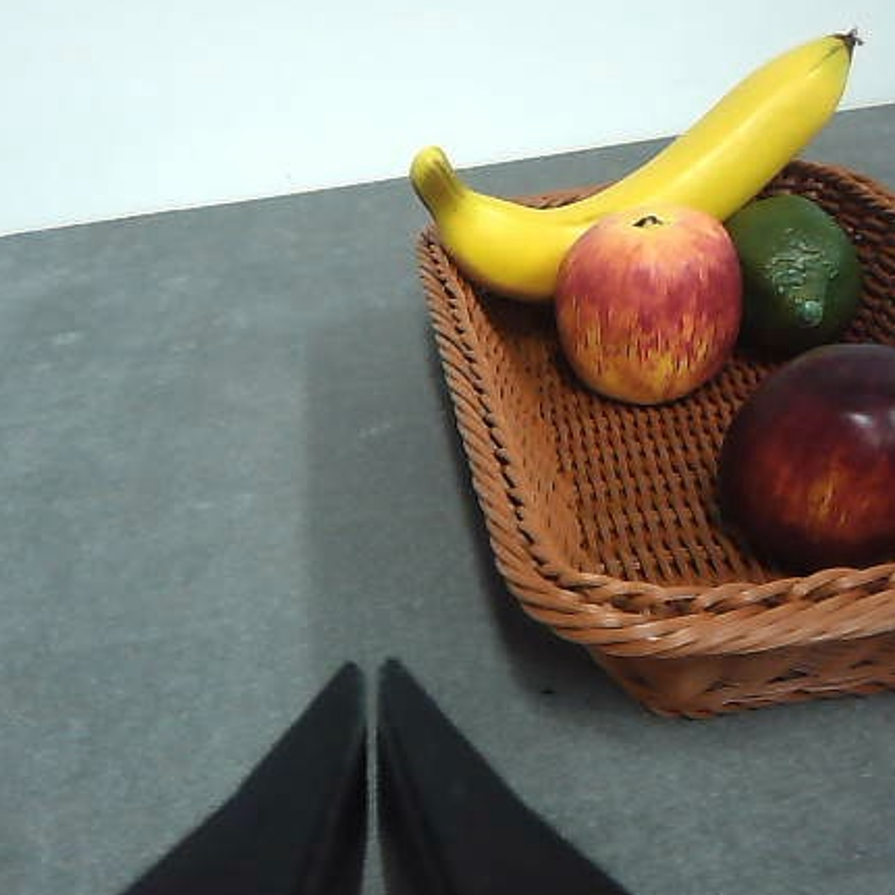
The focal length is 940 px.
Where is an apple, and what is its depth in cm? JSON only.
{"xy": [648, 306], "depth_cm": 34.2}
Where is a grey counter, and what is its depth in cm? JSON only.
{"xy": [106, 545], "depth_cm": 36.2}
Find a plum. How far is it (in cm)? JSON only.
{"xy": [837, 455], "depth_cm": 25.7}
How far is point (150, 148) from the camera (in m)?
0.682
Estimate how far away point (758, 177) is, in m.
0.404
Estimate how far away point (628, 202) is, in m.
0.406
